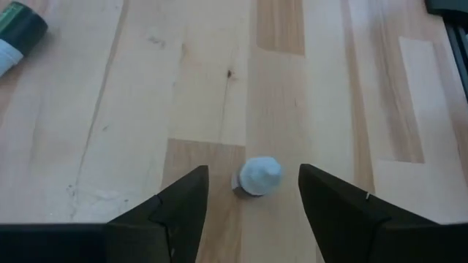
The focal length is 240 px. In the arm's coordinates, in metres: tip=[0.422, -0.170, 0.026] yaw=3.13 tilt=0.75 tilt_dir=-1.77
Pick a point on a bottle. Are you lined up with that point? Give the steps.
Bottle: at (257, 175)
Spot straight below the gripper: (247, 183)
Offset right in the picture ≈ 0.005 m
Offset up in the picture ≈ 0.004 m
Picture right, in the arm's axes = (cos(yaw), sin(yaw)) = (cos(3.13), sin(3.13)) = (-1.000, 0.012)
Picture up, in the arm's axes = (-sin(yaw), cos(yaw)) = (-0.012, -1.000)
Move = offset right · picture right + offset up · picture up = 0.005 · (-1.000, 0.012) + 0.004 · (-0.012, -1.000) = (-0.005, -0.004) m
Target = tip + move = (0.422, -0.170) + (-0.005, -0.004) = (0.417, -0.174) m
Length of the move = √((-0.005)² + (-0.004)²) = 0.006 m
Lined up (within 0.02 m)? 0.006 < 0.02, so yes
